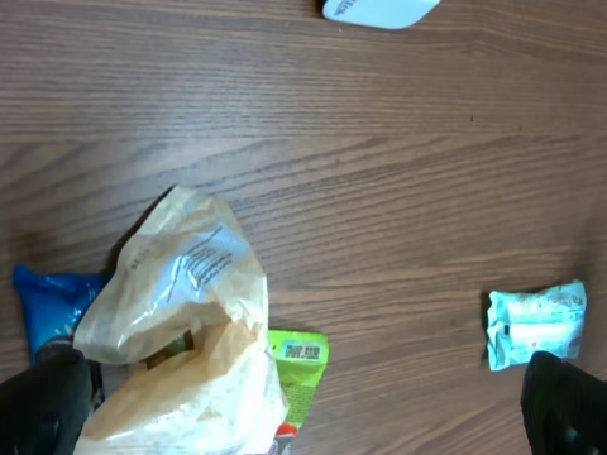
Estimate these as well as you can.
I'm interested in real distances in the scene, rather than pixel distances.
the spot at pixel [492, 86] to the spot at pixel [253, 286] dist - 13 inches
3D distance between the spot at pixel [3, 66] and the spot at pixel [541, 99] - 19 inches
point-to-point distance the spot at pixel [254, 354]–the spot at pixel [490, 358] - 11 inches
